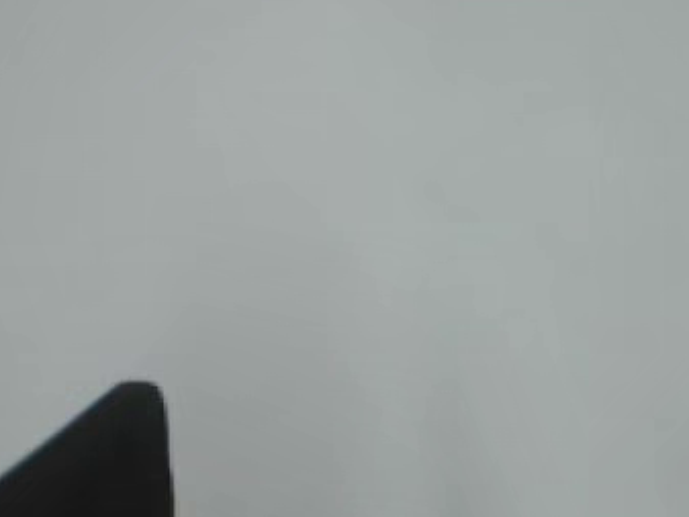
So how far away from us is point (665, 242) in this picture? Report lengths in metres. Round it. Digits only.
0.48
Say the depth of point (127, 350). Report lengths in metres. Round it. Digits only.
0.47
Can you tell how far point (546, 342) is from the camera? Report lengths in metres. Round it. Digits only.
0.45
